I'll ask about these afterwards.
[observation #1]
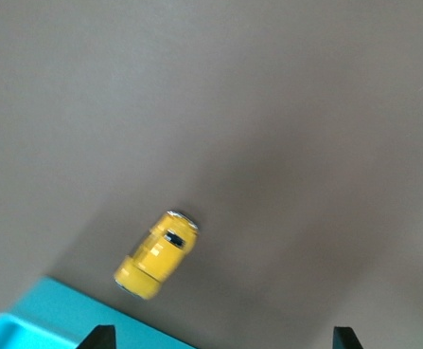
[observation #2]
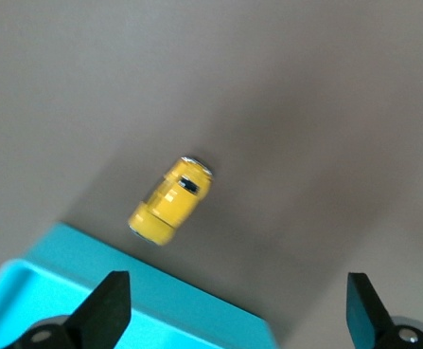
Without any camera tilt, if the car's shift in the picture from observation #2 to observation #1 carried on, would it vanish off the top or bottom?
bottom
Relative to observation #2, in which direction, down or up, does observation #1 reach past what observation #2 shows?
up
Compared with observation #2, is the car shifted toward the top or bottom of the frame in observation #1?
bottom
